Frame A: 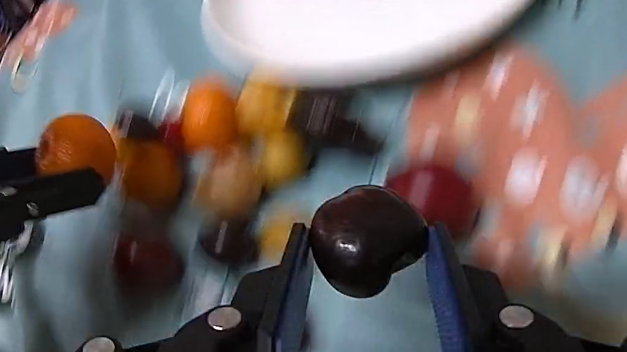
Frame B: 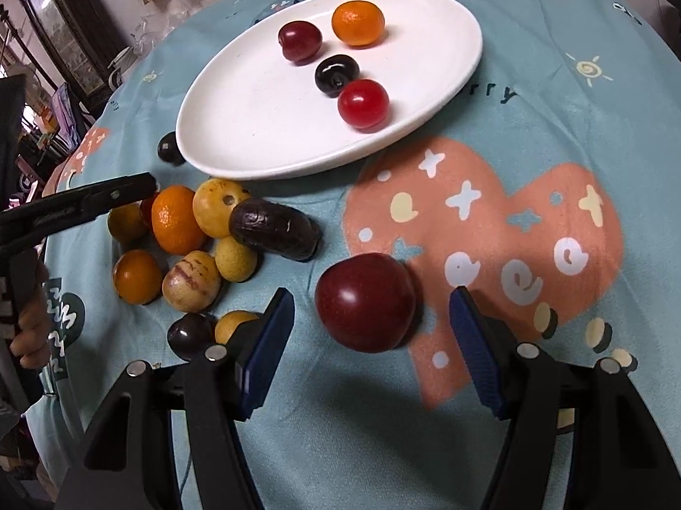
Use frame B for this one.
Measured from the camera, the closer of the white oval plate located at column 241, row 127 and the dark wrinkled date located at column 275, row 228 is the dark wrinkled date.
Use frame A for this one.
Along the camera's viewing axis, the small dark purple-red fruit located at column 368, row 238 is 5 inches out.
